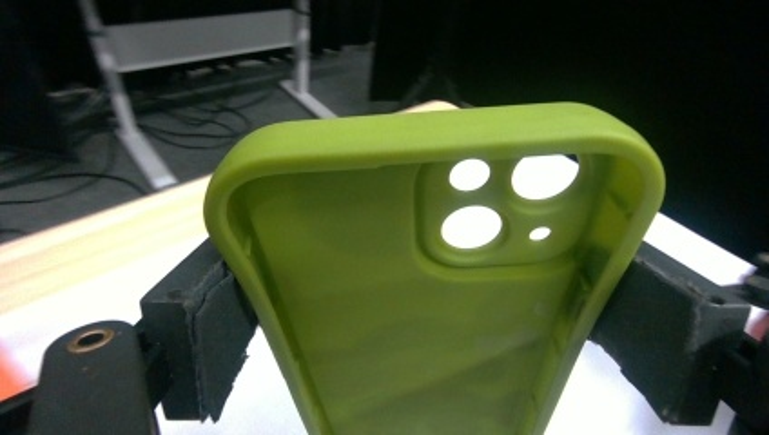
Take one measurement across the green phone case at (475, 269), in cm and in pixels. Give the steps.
Actual span ≈ 6.9 cm
Endpoints: (231, 269), (624, 269)
Apparent span = 624 - 231 = 393 px
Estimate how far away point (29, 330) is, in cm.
26.3
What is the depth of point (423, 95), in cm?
162.5
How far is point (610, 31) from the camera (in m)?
0.980
